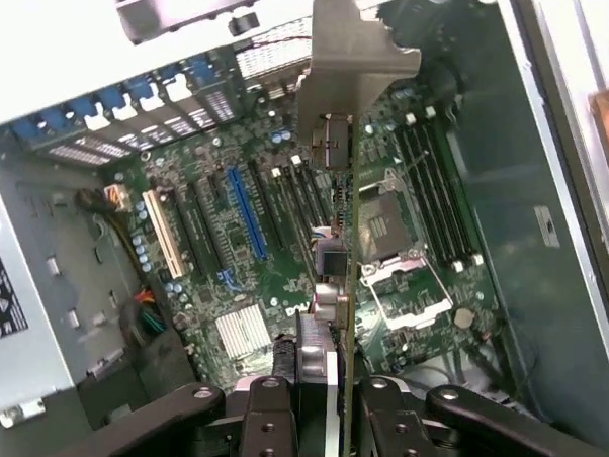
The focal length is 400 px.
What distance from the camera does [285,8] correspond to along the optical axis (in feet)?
0.767

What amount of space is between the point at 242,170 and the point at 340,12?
0.996 feet

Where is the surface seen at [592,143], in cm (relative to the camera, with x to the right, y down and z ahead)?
(30.3, -9.0, 42.2)

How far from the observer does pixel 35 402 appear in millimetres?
239

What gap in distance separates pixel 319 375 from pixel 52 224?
251mm

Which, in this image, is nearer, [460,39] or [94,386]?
[94,386]

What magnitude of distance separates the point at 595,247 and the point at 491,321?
0.565 feet

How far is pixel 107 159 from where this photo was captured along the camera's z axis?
14.17 inches

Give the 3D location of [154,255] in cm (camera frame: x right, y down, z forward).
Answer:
(-14.6, 2.6, 38.3)

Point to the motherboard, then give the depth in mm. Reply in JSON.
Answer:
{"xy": [229, 278], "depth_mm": 375}

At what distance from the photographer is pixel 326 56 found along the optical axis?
8.9 centimetres

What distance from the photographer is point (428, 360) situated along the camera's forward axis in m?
0.403

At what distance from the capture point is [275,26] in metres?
0.235

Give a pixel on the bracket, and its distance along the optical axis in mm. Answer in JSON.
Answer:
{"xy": [354, 57], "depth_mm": 89}

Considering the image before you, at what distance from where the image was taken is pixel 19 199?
9.95 inches

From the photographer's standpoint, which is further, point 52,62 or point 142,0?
point 52,62

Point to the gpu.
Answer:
[348,240]

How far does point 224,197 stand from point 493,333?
300 millimetres

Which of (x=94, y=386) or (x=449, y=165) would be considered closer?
(x=94, y=386)

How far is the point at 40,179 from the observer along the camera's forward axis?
0.926 feet
